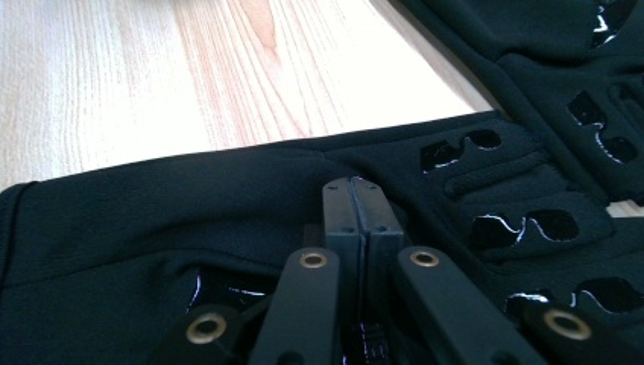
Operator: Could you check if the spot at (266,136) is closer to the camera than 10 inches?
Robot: Yes.
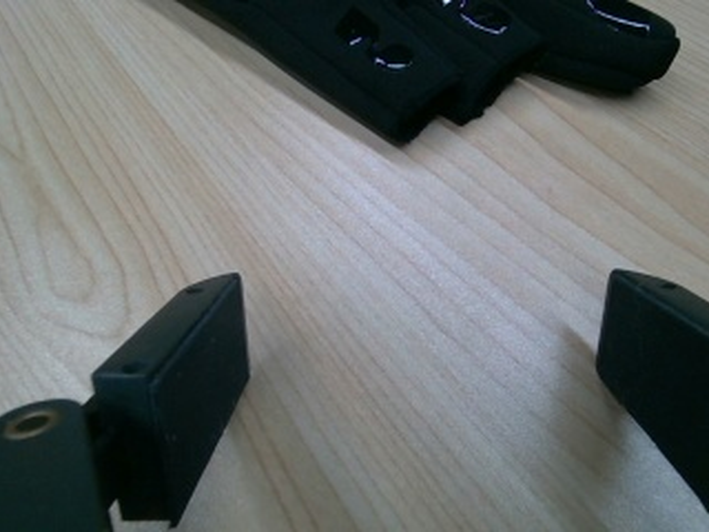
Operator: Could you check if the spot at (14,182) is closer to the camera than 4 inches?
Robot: No.
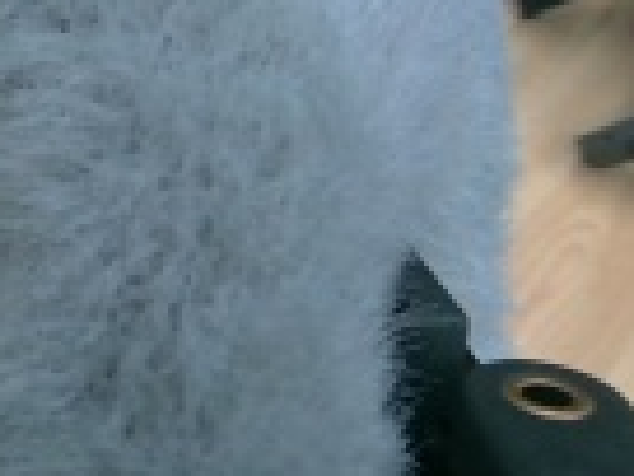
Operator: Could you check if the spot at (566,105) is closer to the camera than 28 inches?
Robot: Yes.
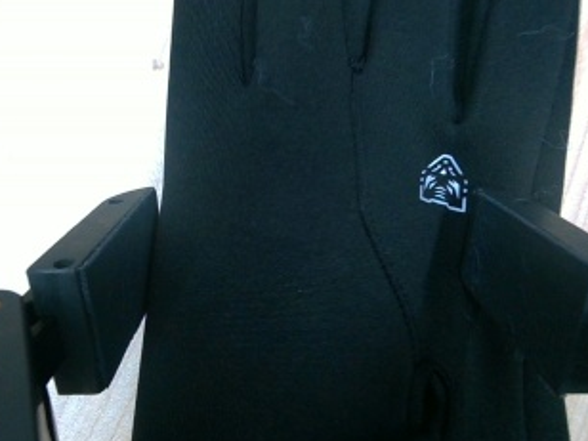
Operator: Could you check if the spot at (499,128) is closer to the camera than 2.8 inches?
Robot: No.
